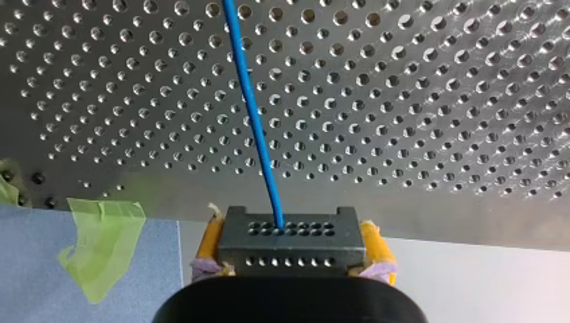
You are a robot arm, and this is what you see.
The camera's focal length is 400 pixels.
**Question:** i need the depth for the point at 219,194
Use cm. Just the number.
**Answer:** 36.0

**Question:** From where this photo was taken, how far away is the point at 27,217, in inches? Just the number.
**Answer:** 18.3

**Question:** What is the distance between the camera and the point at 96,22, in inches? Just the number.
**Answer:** 10.6

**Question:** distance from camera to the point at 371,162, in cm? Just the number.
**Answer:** 32.3

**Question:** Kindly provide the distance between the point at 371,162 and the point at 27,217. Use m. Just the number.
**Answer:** 0.395

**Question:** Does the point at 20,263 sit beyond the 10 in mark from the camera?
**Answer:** yes

